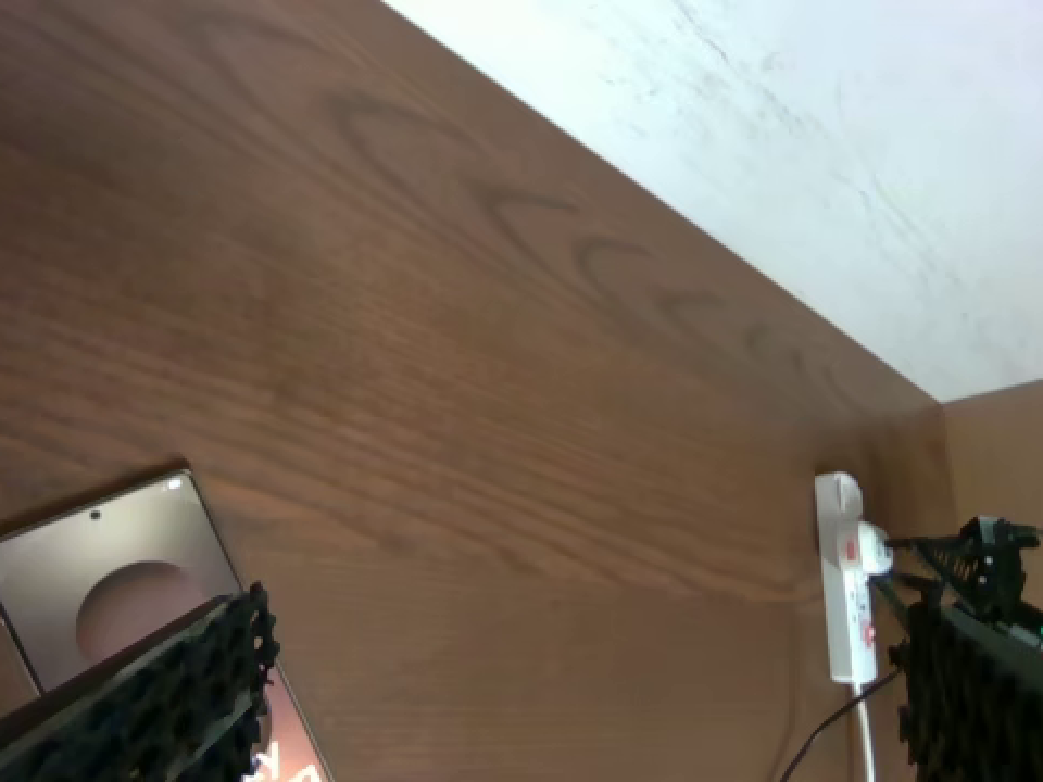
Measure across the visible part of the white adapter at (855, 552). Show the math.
Real size ≈ 21.0 cm
Edges: (849, 473), (866, 683)
Size in pixels = √((866 - 849)² + (683 - 473)²) = 211 px
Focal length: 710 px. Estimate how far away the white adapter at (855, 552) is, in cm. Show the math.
Distance = focal length · real size / size in pixels = 710 · 21.0 / 211 = 70.7 cm
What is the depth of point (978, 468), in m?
1.07
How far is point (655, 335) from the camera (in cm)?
60.9
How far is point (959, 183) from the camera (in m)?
0.64
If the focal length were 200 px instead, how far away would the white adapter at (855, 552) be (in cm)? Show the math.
Distance = focal length · real size / size in pixels = 200 · 21.0 / 211 = 19.9 cm
